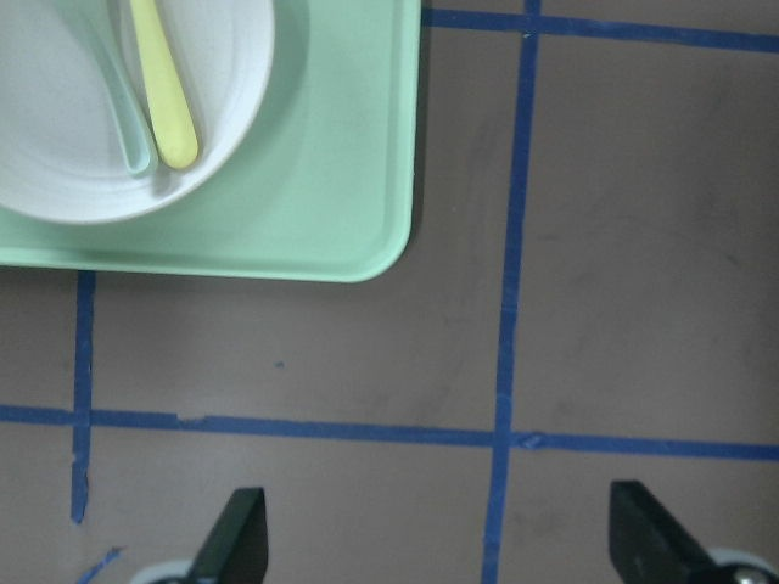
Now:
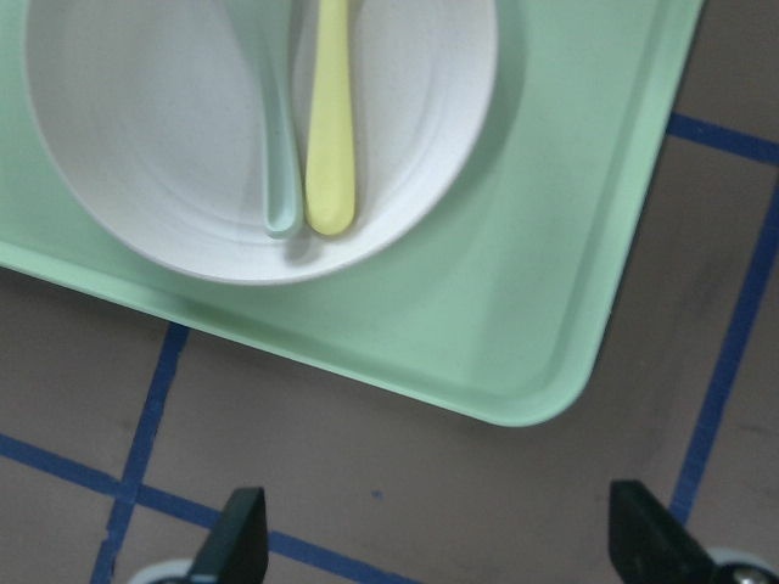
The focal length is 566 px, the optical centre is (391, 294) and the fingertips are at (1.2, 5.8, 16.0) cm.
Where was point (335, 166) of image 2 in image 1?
[172, 111]
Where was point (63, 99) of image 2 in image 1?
out of view
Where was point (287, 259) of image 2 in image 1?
[155, 194]
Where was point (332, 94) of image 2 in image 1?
[156, 55]
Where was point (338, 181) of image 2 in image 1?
[179, 124]
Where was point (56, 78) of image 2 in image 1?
out of view
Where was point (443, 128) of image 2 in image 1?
[251, 61]
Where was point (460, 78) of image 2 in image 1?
[254, 19]
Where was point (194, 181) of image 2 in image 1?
[65, 153]
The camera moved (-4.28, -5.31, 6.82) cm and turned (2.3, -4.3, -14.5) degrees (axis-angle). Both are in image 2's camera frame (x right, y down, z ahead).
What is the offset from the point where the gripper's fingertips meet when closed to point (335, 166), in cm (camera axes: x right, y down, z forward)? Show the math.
Match in image 1: (172, 111)
Lens distortion: small
With the camera's turn undone = (172, 111) rotated by (-2.3, 4.3, 14.5) degrees = (269, 98)
Parallax in y = 98 - 166 = -68 px
Pixels from centre = 98 - 294 = -196 px
Depth = (focal length · move down - pixels from centre · move ahead) / parallax = (566 · (-5.31) - (-196) · 6.82) / (-68) = (-3005.46 - (-1336.72)) / (-68) = -1668.74 / (-68) = 24.5 cm
Right of the camera = (x - centre x) · depth / focal length = (335 - 391) · 24.5 / 566 = -2.4 cm
Down from the camera = (y - centre y) · depth / focal length = (166 - 294) · 24.5 / 566 = -5.5 cm
Offset = (right, down, depth) - fingertips = (-2.4, -5.5, 24.5) - (1.2, 5.8, 16.0) = (-3.6, -11.3, 8.5) cm
Between the fingers? no
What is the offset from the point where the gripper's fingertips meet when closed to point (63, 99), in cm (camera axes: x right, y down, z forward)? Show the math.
Match in image 1: out of view, so can't triangulate
Depth by eye ≈ 24.2 cm
Right of the camera = (x - centre x) · depth / focal length = (63 - 391) · 24.2 / 566 = -14.0 cm
Down from the camera = (y - centre y) · depth / focal length = (99 - 294) · 24.2 / 566 = -8.3 cm
Offset = (right, down, depth) - fingertips = (-14.0, -8.3, 24.2) - (1.2, 5.8, 16.0) = (-15.2, -14.1, 8.2) cm
Between the fingers? no
